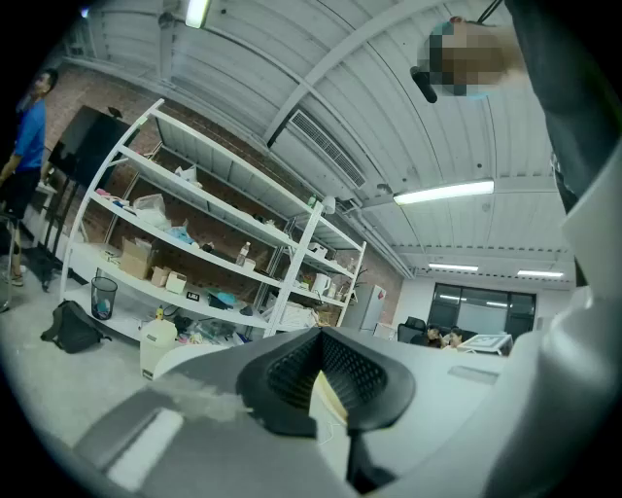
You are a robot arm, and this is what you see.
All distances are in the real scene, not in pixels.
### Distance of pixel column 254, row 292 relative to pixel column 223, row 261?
33.7 inches

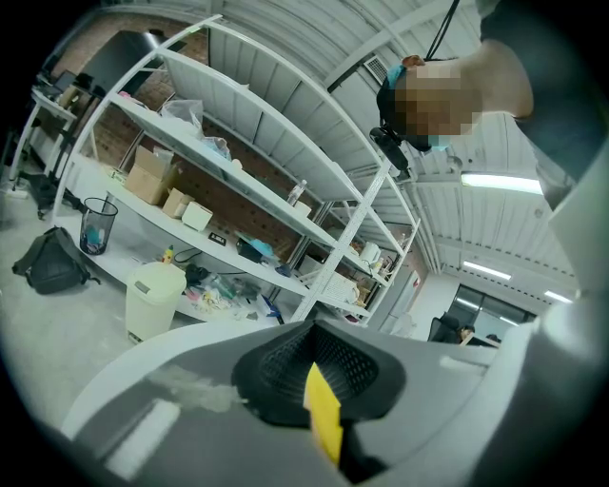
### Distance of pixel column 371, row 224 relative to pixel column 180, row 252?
70.0 inches

